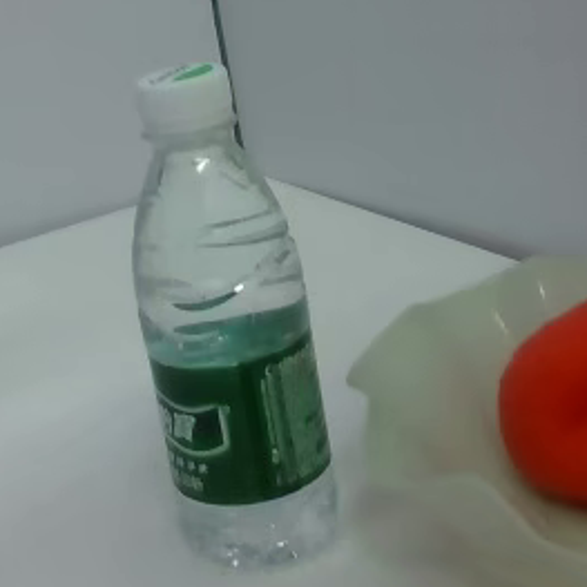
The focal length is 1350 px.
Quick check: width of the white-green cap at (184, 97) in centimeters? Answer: 3.0cm
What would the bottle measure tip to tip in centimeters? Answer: 17.8cm
